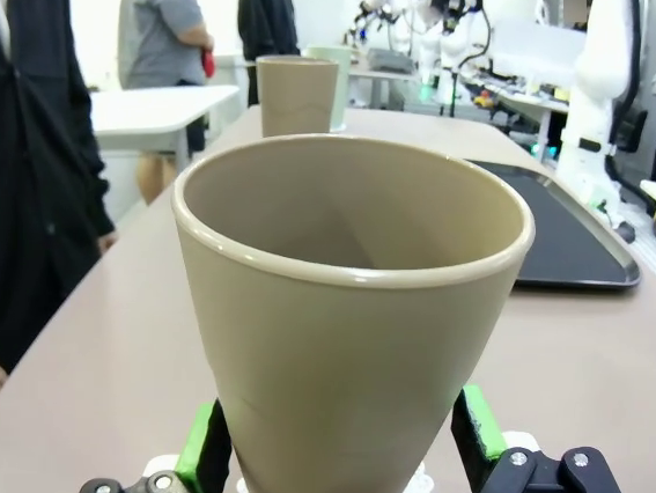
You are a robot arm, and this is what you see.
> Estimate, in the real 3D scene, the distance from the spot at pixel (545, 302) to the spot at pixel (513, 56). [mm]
2449 mm.
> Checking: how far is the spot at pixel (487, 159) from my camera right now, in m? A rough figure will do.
0.69 m.
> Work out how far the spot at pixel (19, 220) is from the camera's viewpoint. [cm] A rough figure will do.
40 cm.
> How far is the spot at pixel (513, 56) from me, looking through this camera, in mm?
2225 mm.
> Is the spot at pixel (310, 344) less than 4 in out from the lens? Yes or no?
Yes.
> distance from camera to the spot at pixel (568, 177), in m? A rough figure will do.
0.90 m.
